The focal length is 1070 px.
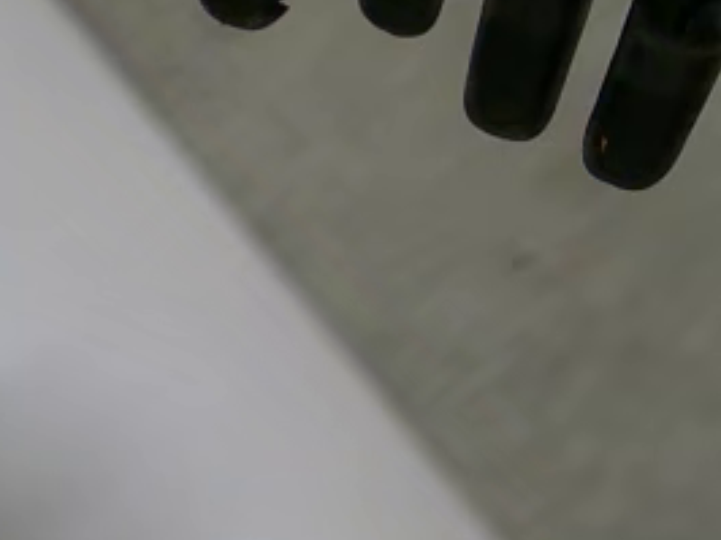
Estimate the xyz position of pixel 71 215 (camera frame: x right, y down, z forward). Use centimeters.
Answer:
(-12.7, -2.4, 46.4)

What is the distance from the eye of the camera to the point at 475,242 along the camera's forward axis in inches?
23.28

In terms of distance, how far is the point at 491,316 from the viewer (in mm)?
597

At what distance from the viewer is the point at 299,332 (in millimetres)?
581

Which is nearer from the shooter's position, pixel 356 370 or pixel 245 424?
pixel 245 424

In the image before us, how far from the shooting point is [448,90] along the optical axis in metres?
0.580

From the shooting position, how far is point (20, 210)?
43.4 centimetres

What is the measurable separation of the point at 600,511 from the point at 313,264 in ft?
0.687

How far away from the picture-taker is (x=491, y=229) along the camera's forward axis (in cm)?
58.8

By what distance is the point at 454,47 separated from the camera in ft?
1.887

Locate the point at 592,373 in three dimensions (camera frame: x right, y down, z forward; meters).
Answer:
(0.122, 0.056, 0.590)

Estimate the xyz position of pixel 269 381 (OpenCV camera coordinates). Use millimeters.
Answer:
(-44, 53, 511)

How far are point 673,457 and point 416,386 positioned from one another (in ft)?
0.461

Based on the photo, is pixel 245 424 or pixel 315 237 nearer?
pixel 245 424

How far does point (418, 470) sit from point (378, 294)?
0.101 meters

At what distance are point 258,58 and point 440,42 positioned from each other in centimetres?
9.9

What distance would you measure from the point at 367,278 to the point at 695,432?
191 mm

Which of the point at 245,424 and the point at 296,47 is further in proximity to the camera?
the point at 296,47

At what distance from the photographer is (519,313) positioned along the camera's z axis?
59.3 centimetres

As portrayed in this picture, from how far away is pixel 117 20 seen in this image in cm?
61.6

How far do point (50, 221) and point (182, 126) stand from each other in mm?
187
